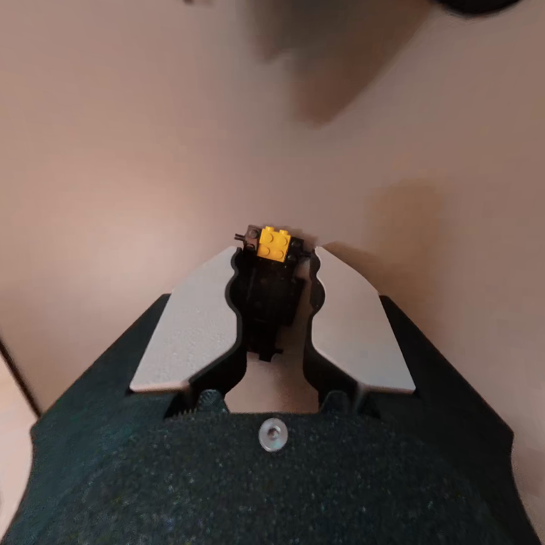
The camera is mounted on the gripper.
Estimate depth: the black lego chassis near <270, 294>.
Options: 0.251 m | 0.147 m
0.147 m

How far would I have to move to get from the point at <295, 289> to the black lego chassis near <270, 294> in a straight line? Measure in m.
0.015 m

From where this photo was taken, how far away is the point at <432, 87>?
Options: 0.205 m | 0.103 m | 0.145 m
0.145 m

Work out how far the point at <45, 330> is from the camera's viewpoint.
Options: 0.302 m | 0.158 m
0.158 m

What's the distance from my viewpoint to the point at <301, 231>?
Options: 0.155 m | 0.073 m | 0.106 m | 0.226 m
0.155 m

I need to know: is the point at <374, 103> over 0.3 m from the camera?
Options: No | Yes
No

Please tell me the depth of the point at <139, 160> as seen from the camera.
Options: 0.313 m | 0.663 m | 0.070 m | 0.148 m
0.148 m

